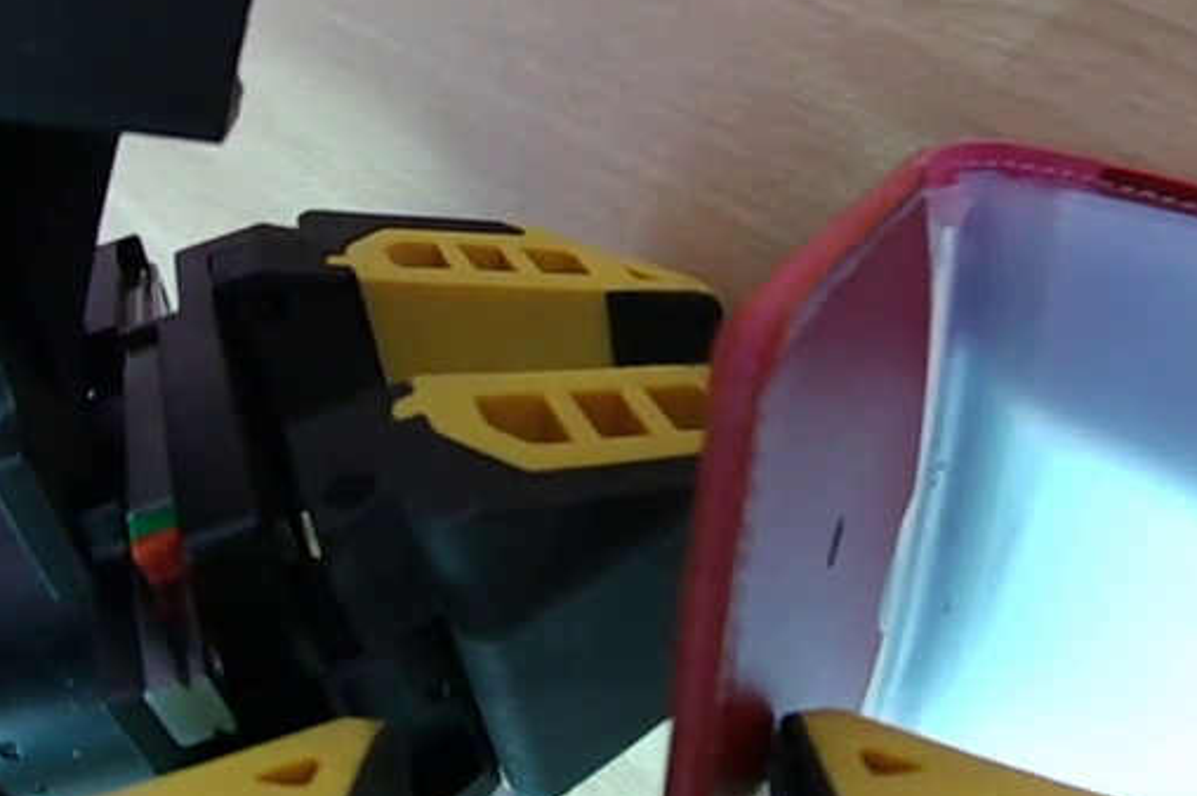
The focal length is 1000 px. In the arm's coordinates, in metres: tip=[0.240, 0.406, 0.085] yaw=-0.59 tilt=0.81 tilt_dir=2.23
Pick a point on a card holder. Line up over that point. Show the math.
Card holder: pixel (1078, 441)
Spot straight below the gripper: (939, 505)
Offset right in the picture: about 0.020 m
Offset up in the picture: about 0.016 m
Picture right, in the arm's axes = (cos(yaw), sin(yaw)) = (cos(-0.59), sin(-0.59)) = (0.831, -0.556)
Picture up, in the arm's axes = (-sin(yaw), cos(yaw)) = (0.556, 0.831)
Move = offset right * picture right + offset up * picture up = 0.020 * (0.831, -0.556) + 0.016 * (0.556, 0.831) = (0.026, 0.002) m
Target = tip + move = (0.240, 0.406) + (0.026, 0.002) = (0.266, 0.408) m
Distance to move = sqrt(0.026^2 + 0.002^2) = 0.026 m
Lined up before moving (within 0.02 m)? 0.026 >= 0.02, so no
